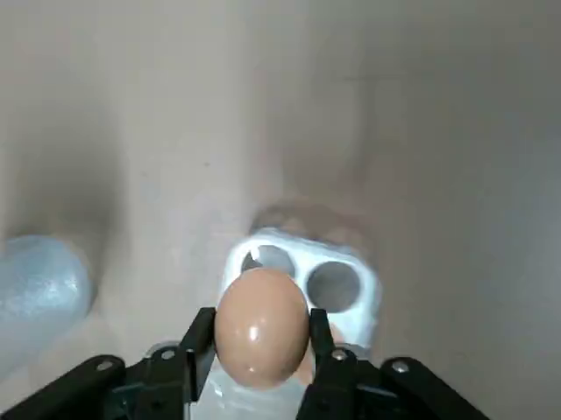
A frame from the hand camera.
Relative to the camera, pixel (531, 88) sits at a depth of 221 millimeters.
From where the picture was taken, the egg at (261, 326) is about 131 millimeters away.
The photo places pixel (500, 340) at a depth of 253 millimeters.
Seen from the camera, pixel (317, 48) lies at a depth of 228 millimeters.
The scene depth at pixel (100, 135) is 251 millimeters.
The estimated depth of pixel (273, 386) from the camera is 136 millimeters.
The vector from pixel (317, 48) to pixel (361, 31) has a length of 30 millimeters.
